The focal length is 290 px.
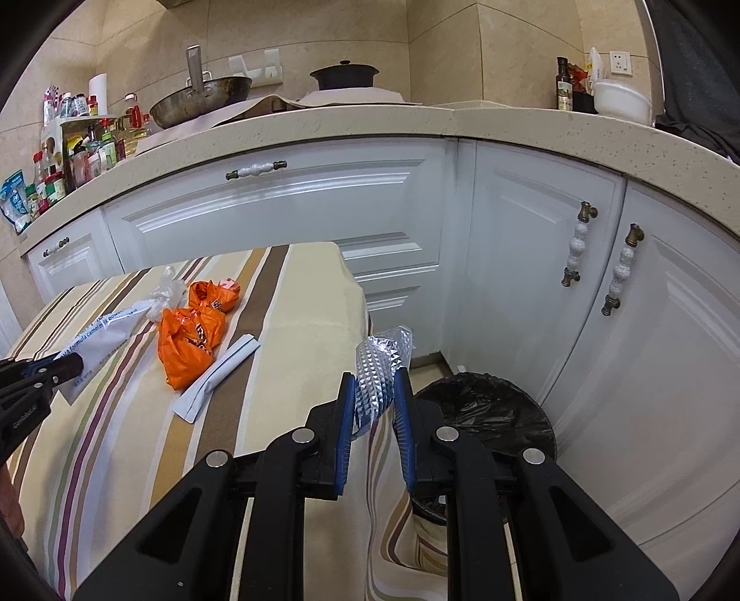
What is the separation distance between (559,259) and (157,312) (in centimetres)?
52.8

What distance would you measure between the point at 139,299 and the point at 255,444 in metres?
0.33

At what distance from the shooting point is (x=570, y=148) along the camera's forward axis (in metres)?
0.24

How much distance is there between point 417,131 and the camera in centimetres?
47.1

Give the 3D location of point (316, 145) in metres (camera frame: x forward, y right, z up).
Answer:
(0.458, -0.107, 0.308)

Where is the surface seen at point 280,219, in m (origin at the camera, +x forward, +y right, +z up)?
(0.527, -0.187, 0.181)

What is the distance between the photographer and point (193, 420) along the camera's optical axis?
162mm

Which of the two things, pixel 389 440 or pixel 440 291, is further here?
pixel 440 291

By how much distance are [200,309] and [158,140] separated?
1.953 feet

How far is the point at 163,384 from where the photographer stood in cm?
18.9

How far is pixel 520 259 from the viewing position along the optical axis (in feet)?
1.43

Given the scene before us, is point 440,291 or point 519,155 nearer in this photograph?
point 519,155

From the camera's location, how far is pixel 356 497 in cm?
13.6

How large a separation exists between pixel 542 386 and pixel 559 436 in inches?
3.87

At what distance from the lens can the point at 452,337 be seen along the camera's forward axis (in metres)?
0.78

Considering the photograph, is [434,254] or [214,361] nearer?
[214,361]

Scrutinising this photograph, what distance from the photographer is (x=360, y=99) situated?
21.00 inches
